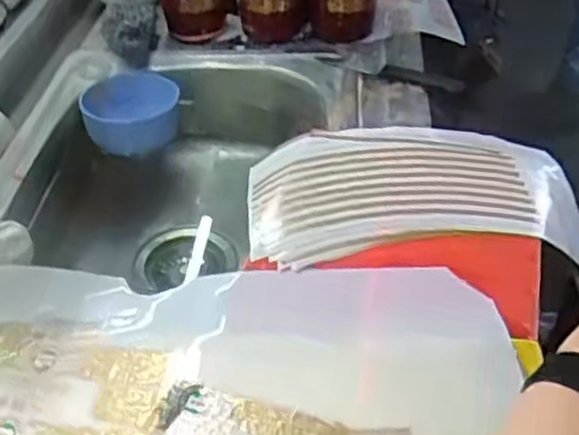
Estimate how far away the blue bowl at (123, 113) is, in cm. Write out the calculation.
Edges: (79, 108), (179, 108)
Real span ≈ 11.4 cm
Span in the image = 179 − 79 = 100 px
Focal length ≈ 720 px
Depth = focal length × real span ÷ span in the image = 720 × 11.4 ÷ 100 = 82.1 cm
